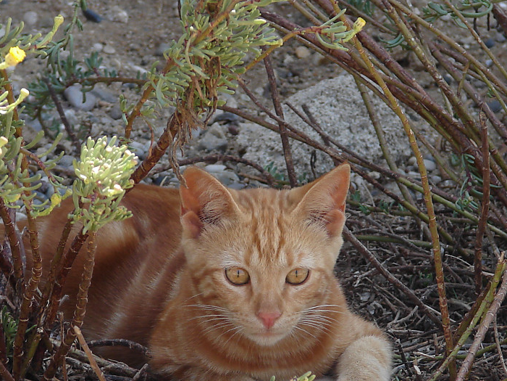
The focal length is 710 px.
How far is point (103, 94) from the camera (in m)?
4.59
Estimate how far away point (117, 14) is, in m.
5.27
